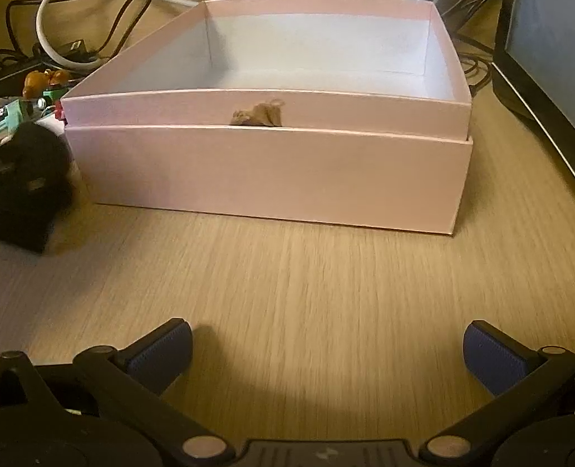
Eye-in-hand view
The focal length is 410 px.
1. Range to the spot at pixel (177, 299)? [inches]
Its depth is about 7.0 inches.
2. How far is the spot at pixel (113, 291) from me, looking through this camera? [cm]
Somewhere near 18.2 centimeters.
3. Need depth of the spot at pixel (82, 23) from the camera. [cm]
Its depth is about 39.9 centimeters.
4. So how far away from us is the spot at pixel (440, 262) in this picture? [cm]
It's 18.1 centimeters away.
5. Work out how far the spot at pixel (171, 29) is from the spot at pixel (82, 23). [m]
Approximately 0.218 meters.
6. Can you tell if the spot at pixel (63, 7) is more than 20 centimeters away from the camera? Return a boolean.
True
